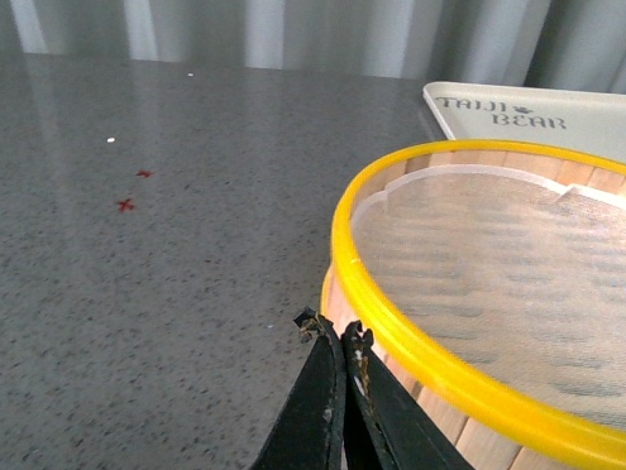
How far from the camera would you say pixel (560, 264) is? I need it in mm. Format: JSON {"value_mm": 280}
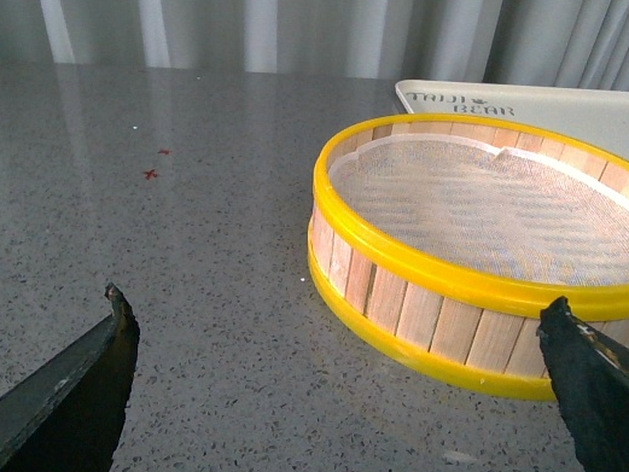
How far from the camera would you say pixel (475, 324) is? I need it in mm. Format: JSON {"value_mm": 221}
